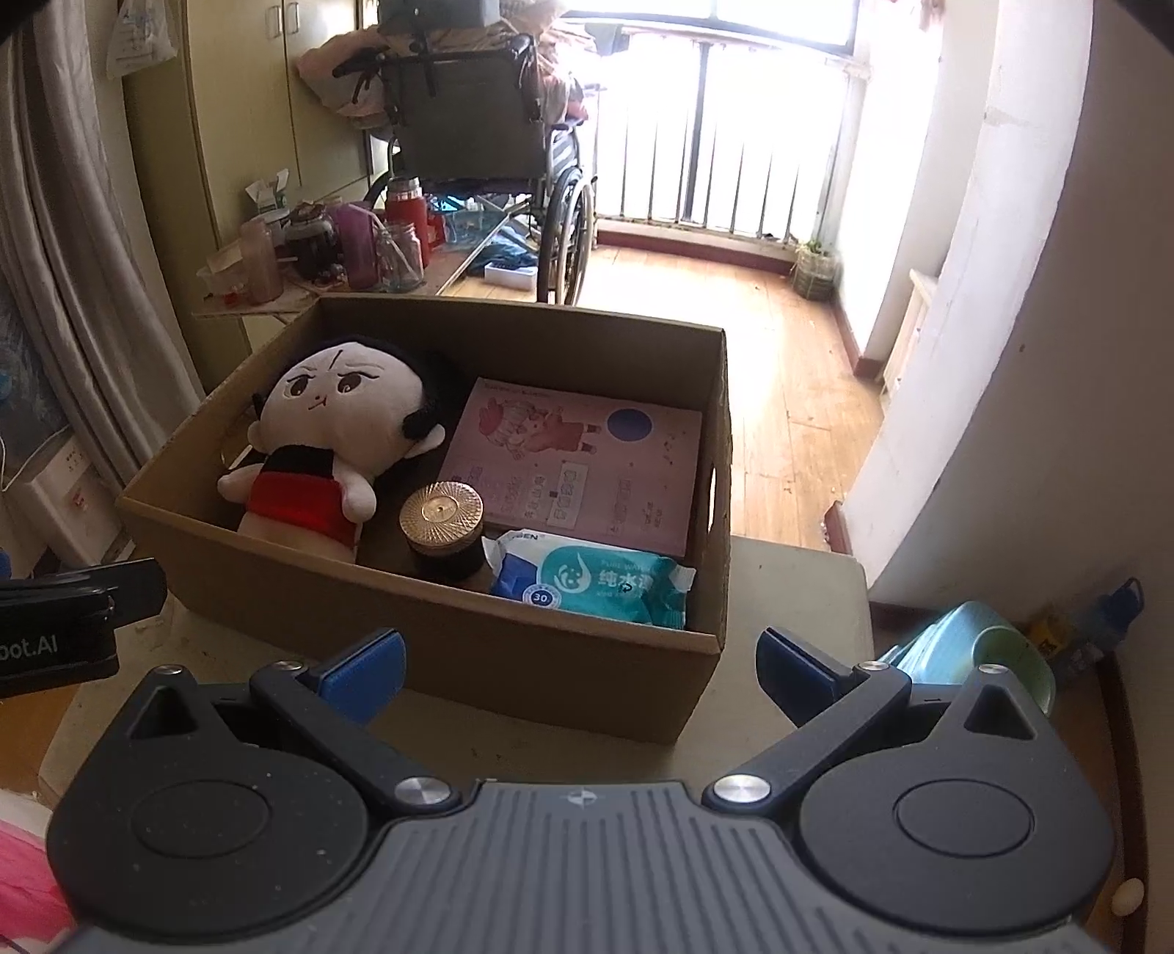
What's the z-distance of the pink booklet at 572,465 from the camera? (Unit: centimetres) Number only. 41.1
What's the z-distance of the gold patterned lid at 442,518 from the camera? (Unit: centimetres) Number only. 34.1
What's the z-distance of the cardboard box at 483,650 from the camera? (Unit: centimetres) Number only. 24.5
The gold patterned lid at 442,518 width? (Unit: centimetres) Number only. 5.4
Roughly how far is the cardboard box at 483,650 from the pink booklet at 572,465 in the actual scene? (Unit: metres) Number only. 0.196
